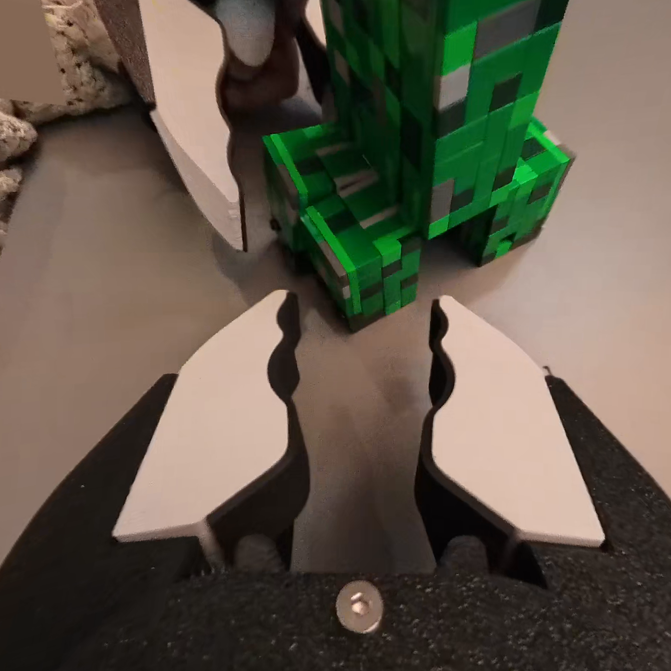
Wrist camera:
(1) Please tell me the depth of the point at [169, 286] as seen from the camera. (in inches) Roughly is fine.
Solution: 8 in.
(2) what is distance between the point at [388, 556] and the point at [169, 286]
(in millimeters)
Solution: 156 mm.
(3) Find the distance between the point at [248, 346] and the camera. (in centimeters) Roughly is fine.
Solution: 10 cm.
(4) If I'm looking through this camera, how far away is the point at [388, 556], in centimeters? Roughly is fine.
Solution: 14 cm.
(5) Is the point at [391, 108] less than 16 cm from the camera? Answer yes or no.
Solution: Yes.
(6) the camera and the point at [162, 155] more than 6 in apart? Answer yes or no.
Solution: Yes.
